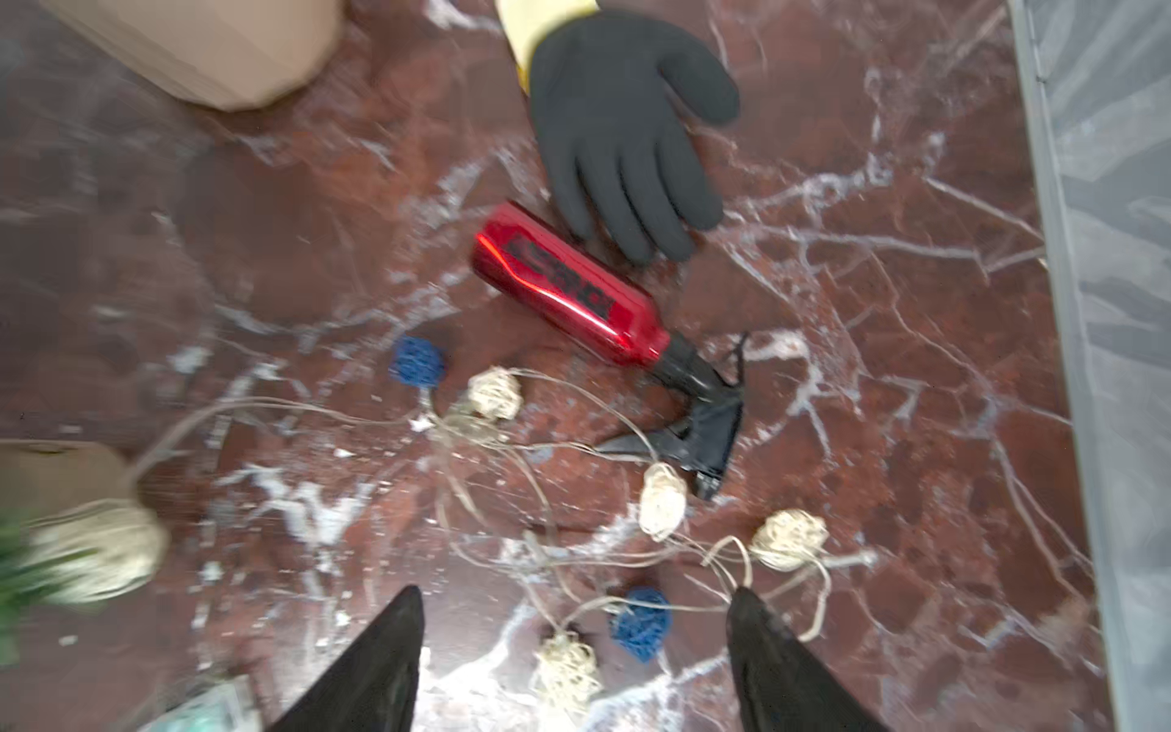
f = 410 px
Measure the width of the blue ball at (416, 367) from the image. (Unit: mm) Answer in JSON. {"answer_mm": 29}
